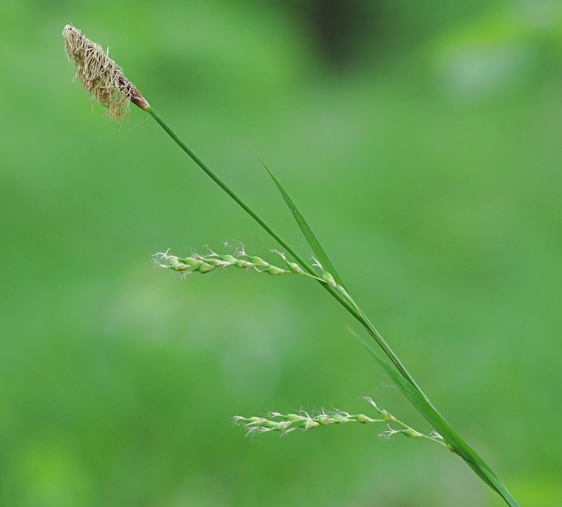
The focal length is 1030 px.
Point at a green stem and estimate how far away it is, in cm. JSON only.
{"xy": [284, 245], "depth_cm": 23.0}
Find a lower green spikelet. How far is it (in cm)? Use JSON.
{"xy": [332, 418], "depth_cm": 21.5}
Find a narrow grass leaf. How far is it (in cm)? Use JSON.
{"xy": [305, 227], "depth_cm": 24.3}
